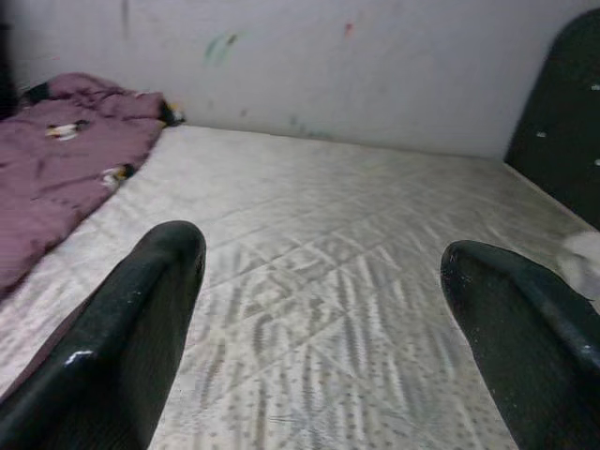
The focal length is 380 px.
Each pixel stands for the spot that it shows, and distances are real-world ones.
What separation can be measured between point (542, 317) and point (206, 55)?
4.556 feet

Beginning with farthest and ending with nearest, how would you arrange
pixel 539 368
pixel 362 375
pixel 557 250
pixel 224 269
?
pixel 557 250, pixel 224 269, pixel 362 375, pixel 539 368

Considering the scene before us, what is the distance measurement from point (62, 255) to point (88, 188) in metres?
0.213

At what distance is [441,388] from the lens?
52.9 cm

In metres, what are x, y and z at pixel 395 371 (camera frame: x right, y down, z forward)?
(0.132, 0.213, 0.544)

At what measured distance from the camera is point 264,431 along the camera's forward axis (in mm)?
447

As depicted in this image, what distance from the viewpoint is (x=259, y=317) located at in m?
0.604

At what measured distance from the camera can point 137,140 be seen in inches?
42.62

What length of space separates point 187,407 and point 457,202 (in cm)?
90.2

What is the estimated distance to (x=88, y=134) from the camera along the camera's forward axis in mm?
1062

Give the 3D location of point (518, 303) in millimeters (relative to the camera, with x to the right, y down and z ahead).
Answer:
(41, 15, 71)

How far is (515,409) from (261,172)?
3.398ft

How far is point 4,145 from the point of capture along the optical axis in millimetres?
946

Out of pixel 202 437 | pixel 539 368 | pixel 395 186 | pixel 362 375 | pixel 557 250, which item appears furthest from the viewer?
pixel 395 186

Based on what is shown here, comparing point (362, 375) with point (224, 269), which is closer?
point (362, 375)

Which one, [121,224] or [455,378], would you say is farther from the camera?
[121,224]

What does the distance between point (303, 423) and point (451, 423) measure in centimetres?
19.3

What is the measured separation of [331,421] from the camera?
468 mm

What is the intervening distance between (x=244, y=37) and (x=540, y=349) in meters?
1.368

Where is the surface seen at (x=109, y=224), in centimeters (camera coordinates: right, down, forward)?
(-39.8, 0.1, 77.6)

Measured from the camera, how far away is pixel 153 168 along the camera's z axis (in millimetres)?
1017

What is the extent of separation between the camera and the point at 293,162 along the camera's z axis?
1174 mm

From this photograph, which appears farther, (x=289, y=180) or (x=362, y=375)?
(x=289, y=180)
